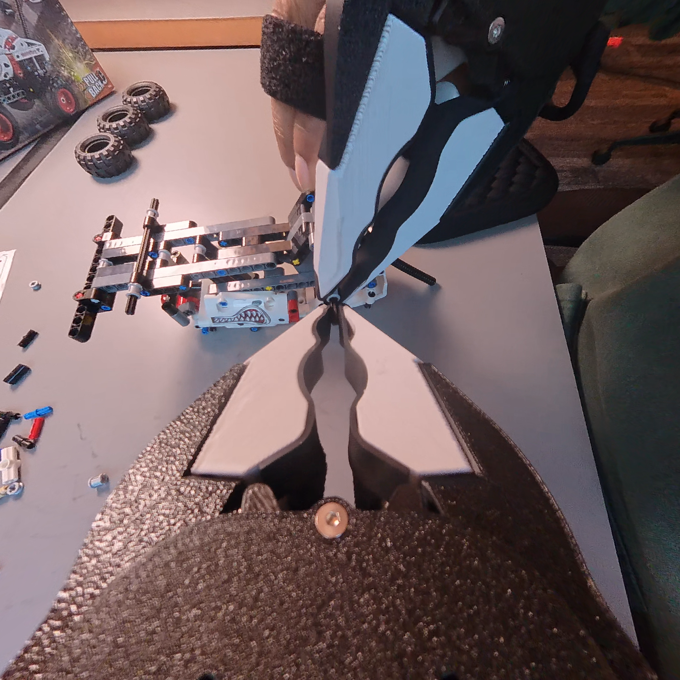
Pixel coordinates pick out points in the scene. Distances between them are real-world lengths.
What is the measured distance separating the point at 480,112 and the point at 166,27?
629 millimetres

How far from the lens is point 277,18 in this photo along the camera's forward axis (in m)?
0.09

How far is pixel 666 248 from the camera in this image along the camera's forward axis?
0.14 meters

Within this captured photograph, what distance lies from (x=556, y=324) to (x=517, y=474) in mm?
210

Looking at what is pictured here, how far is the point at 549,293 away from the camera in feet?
0.78

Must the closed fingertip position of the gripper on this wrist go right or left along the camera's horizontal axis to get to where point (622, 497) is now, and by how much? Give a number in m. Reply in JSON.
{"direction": "right", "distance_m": 0.163}

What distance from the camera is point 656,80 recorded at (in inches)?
61.31

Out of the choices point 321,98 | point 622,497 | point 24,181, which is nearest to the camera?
point 321,98

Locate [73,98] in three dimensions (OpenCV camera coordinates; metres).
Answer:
(-0.364, -0.330, 0.390)

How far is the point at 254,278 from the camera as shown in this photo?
0.21 metres

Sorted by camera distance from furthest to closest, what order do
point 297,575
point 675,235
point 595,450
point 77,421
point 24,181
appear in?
point 24,181
point 77,421
point 595,450
point 675,235
point 297,575

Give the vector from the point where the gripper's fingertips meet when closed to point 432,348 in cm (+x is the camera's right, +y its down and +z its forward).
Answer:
(7.3, 2.1, 7.0)

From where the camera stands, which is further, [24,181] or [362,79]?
[24,181]

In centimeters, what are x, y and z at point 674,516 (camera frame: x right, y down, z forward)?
(16.2, 8.6, 13.9)

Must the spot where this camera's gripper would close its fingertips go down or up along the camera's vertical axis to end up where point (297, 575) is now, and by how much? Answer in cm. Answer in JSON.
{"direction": "down", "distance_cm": 5.2}

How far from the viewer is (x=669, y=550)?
0.14 meters

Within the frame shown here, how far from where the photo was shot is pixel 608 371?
7.13 inches

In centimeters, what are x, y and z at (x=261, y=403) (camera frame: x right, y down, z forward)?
(-2.2, 1.8, 8.1)

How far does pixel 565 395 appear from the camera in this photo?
200 mm

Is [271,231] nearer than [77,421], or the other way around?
[271,231]

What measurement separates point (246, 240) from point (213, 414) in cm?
14.5

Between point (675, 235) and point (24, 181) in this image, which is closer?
point (675, 235)

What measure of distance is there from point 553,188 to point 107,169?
0.47m

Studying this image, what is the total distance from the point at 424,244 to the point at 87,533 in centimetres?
33.2

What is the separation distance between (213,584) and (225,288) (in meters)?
0.18

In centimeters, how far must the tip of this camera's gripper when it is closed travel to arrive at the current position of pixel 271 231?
8.4

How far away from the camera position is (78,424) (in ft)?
0.70
